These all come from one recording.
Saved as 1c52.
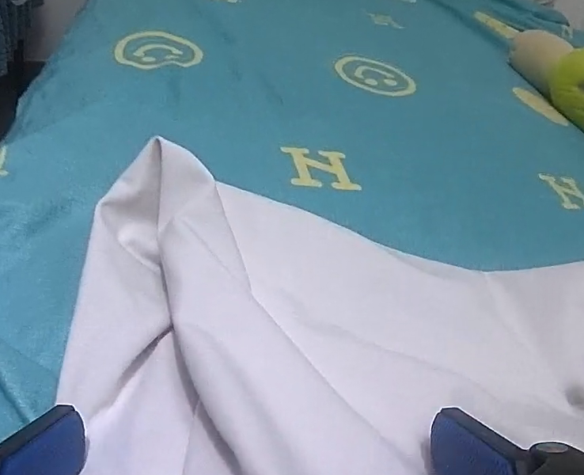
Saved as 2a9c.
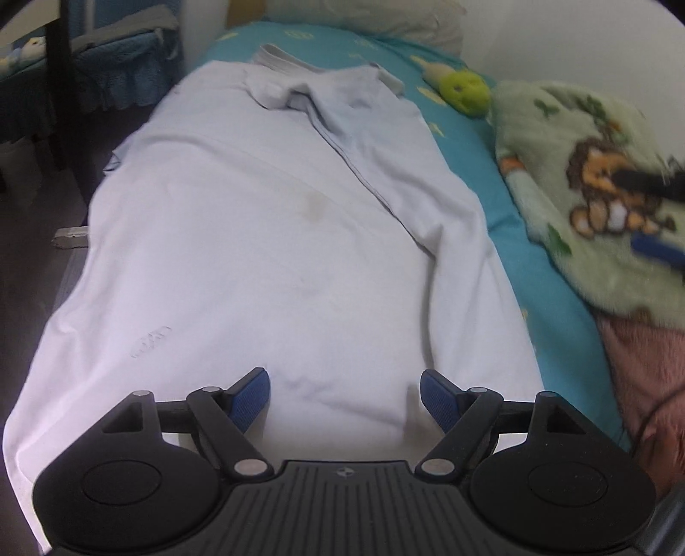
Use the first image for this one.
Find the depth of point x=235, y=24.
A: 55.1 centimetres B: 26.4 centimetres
A
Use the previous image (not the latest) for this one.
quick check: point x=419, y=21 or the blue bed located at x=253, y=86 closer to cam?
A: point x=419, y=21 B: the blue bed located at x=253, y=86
B
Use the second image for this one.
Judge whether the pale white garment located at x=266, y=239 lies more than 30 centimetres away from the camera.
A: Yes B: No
B
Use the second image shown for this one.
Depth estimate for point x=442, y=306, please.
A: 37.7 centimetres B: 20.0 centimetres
B
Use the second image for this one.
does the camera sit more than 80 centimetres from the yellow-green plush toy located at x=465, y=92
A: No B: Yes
A
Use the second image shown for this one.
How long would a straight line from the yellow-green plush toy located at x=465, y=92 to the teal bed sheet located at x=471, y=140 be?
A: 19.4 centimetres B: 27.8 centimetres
A
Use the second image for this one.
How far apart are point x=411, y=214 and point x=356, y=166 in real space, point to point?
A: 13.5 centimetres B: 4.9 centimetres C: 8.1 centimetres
C
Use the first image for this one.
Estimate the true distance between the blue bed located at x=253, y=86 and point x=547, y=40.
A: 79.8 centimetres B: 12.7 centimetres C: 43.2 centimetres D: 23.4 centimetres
C
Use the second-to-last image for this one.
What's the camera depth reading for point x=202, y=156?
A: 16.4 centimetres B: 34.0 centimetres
B
